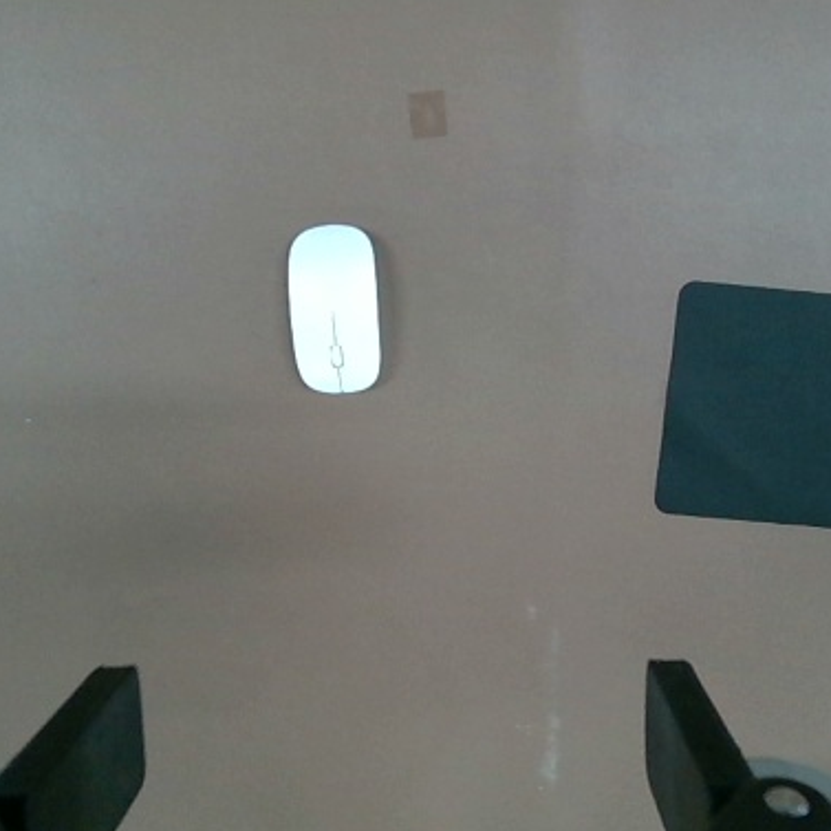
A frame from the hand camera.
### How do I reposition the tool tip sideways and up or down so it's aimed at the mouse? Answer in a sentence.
I'd say 6.6 cm left and 5.7 cm up.

